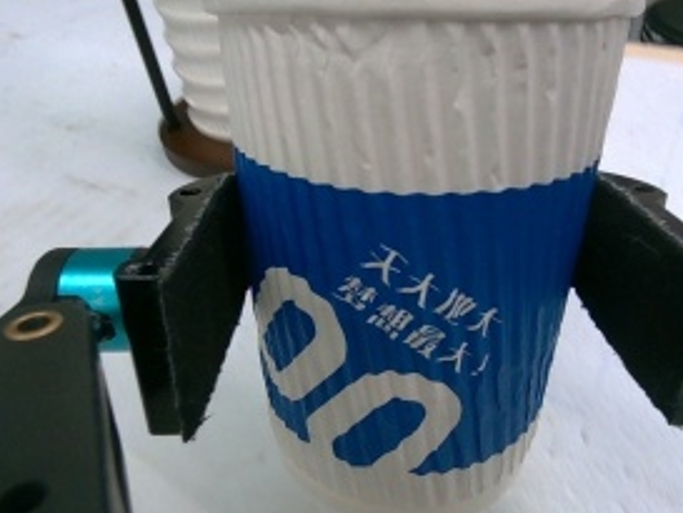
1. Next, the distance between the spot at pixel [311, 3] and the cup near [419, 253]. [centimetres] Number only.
3.3
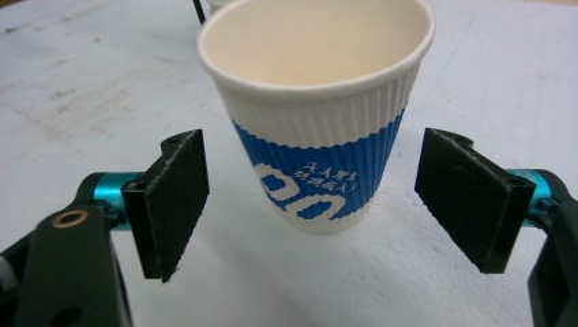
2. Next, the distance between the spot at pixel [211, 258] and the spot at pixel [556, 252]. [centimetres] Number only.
12.7
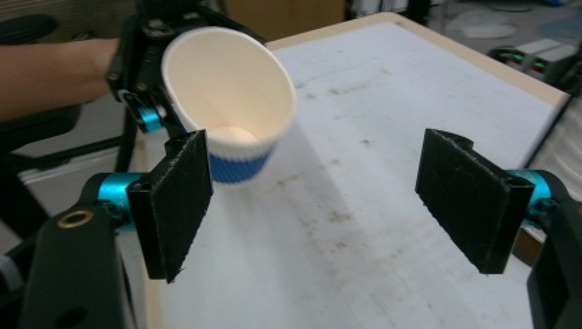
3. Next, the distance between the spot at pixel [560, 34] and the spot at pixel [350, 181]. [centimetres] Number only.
232.7
